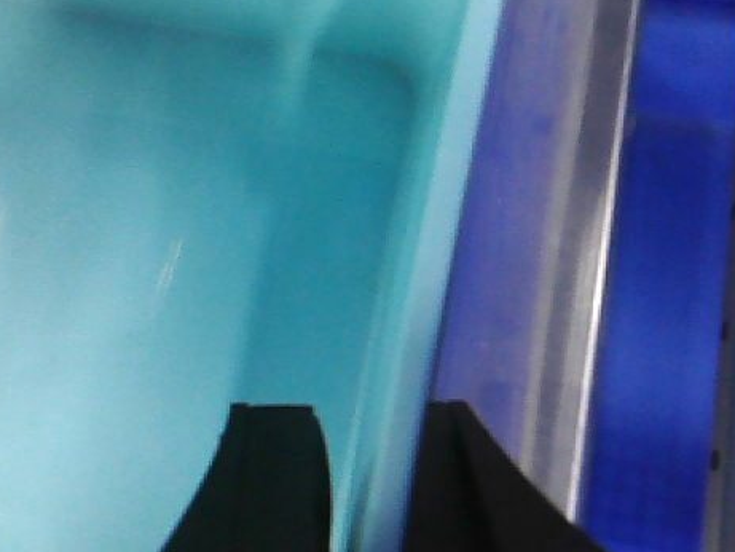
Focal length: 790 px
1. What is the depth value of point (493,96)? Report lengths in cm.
22.4 cm
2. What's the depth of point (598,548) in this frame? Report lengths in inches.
3.2 in
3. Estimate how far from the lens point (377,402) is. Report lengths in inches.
4.0 in
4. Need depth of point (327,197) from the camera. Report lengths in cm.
21.0 cm
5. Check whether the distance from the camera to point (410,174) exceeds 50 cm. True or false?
false
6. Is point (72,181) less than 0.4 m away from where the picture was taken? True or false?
true
